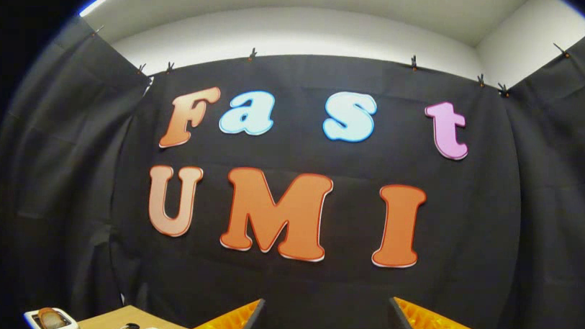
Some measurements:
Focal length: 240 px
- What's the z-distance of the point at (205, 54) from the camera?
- 148.6 centimetres or so.
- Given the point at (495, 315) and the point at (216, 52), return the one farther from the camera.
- The point at (216, 52) is further away.
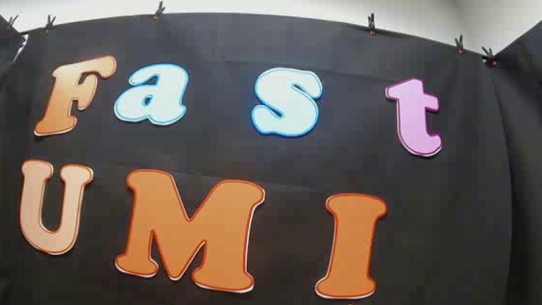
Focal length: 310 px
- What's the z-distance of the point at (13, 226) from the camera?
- 74.1 centimetres or so.
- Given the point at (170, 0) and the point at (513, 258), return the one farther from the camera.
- The point at (170, 0) is further away.
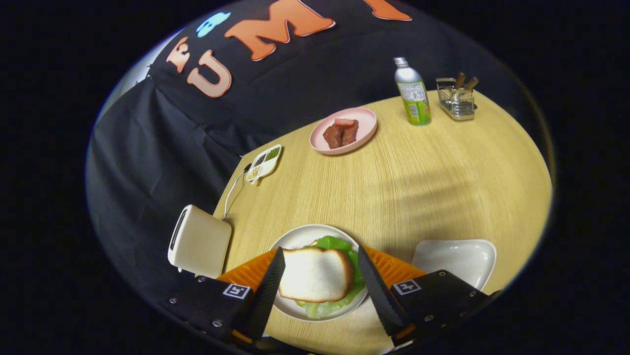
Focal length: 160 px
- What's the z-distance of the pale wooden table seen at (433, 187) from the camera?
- 21.2 centimetres or so.
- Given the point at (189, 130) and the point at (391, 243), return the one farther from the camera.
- The point at (189, 130) is further away.
